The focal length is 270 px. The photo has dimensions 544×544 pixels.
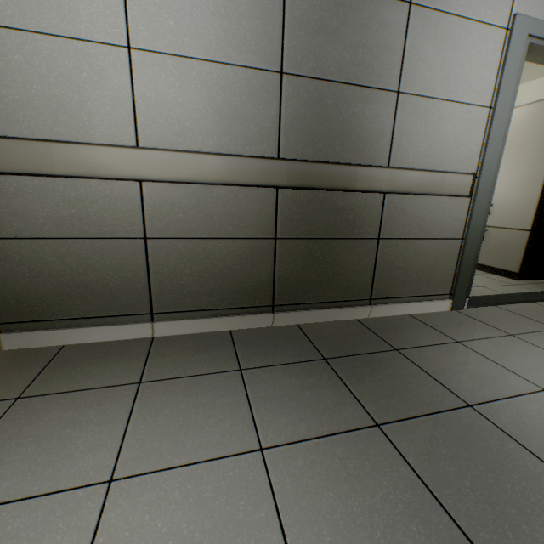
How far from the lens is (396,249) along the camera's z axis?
2.13m

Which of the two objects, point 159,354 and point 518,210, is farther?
point 518,210

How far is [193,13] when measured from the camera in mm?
1421

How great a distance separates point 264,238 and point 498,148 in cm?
197

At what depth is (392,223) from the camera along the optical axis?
6.77 feet

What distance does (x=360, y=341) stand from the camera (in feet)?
6.00

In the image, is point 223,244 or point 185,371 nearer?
point 185,371

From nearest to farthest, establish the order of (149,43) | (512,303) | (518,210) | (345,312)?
1. (149,43)
2. (345,312)
3. (512,303)
4. (518,210)

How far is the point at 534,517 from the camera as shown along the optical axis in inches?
32.4

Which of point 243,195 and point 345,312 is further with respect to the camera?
point 345,312

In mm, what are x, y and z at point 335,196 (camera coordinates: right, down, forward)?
(440, -522, 1889)

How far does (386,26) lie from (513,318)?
2420mm

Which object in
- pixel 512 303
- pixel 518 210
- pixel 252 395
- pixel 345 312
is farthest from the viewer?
pixel 518 210

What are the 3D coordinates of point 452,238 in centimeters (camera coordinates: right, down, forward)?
(150, -28, 225)

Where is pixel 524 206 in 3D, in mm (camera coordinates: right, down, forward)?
(3111, -803, 3357)

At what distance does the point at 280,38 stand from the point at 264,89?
281 millimetres

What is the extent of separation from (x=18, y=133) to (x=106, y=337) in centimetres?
118

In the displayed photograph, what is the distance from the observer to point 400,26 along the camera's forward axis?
1.71m

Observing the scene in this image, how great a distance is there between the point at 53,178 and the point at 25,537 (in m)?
1.49

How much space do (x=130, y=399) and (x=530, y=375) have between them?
2115 mm

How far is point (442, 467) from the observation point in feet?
3.18

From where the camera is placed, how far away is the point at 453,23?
5.88ft

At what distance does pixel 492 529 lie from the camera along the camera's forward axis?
31.0 inches
